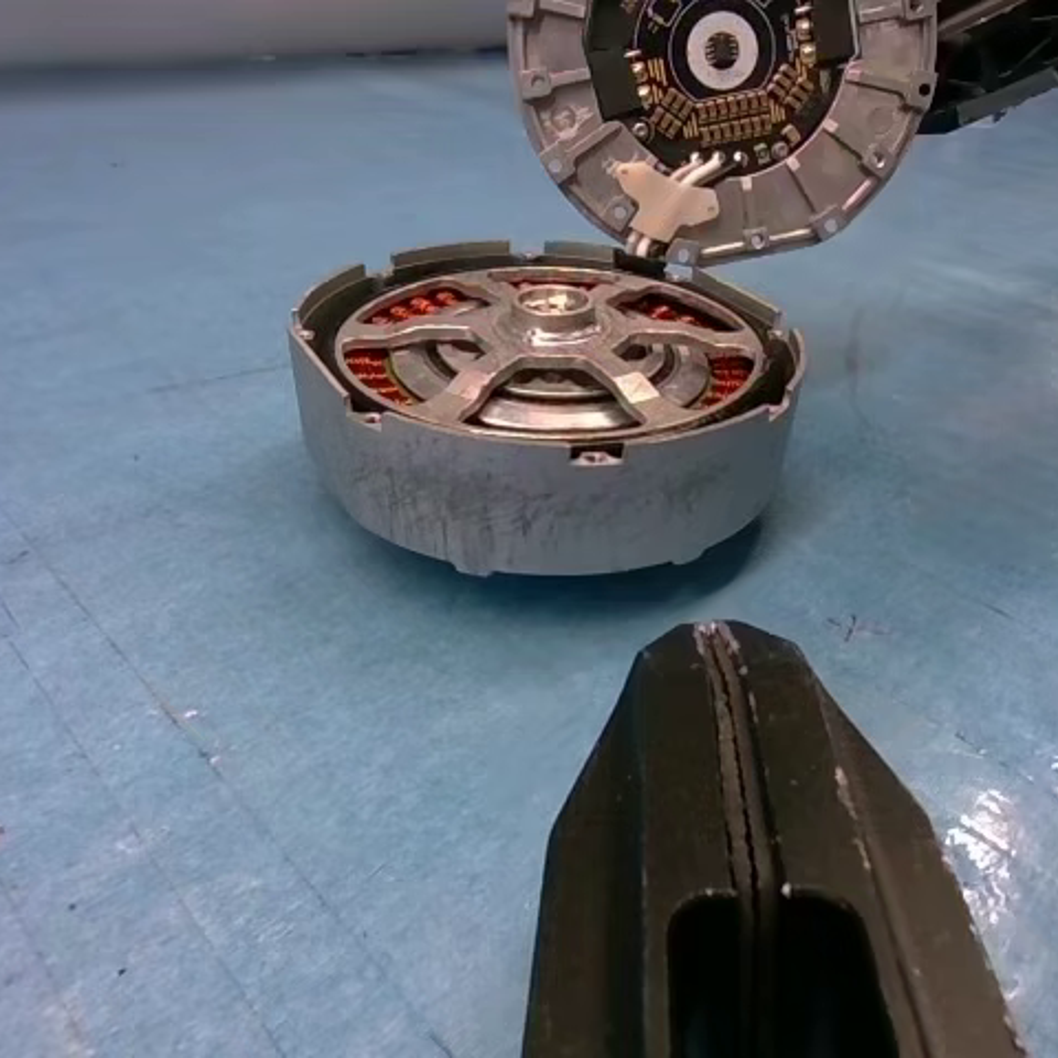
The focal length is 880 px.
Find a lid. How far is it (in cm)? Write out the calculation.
Position in the image: (719, 131)
Edges: (530, 132), (915, 132)
Size in pixels = 915 - 530 = 385 px
Real size: about 7.2 cm
Distance = focal length * real size / size in pixels = 880 * 7.2 / 385 = 16.5 cm
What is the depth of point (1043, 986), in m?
0.101
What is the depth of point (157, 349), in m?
0.211
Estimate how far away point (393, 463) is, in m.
0.132
